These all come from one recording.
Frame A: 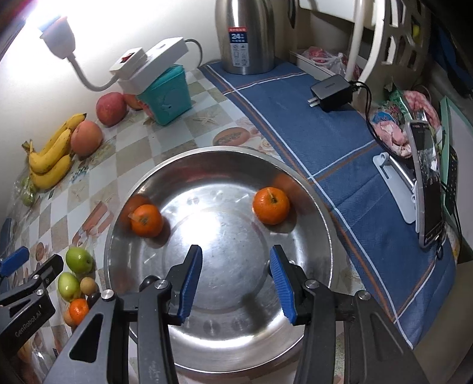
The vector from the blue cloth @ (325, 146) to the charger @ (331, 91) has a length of 10.6 centimetres.
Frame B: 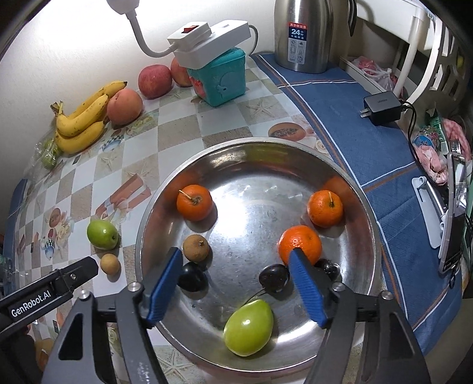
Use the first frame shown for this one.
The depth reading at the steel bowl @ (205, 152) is 20.1 centimetres.
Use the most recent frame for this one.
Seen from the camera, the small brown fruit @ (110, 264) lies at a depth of 16.1 centimetres.
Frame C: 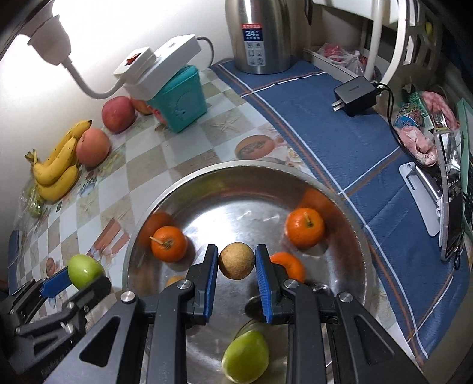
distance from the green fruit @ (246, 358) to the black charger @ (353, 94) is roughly 34.8 centimetres
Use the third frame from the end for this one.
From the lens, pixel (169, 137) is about 26.6 centimetres away.
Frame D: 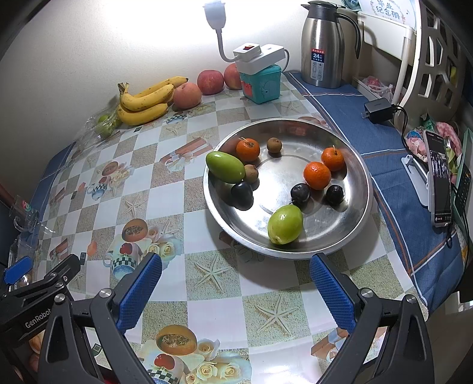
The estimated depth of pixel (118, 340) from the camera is 3.6 centimetres.
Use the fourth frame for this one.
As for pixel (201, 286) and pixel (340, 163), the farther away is pixel (340, 163).
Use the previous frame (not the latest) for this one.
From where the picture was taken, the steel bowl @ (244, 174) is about 18.3 centimetres away.
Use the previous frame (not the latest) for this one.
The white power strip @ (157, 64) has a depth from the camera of 16.6 centimetres.
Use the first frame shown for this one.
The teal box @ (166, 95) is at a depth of 24.2 centimetres.
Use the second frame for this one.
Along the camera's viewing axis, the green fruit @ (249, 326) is 11.4 centimetres out.
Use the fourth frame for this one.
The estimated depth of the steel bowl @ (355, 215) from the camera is 19.8 centimetres.
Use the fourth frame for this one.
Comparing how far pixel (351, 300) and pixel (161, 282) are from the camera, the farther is pixel (161, 282).
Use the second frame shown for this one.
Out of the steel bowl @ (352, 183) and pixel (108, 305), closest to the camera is pixel (108, 305).
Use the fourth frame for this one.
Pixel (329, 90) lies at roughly 41.2 centimetres from the camera.
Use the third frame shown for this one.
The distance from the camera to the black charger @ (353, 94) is 20.9 centimetres.
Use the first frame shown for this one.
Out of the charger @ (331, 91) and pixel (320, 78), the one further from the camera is pixel (320, 78).
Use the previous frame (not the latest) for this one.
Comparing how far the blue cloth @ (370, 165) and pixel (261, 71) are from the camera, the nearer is the blue cloth @ (370, 165).
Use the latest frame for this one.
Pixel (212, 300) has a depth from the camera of 18.4 centimetres.
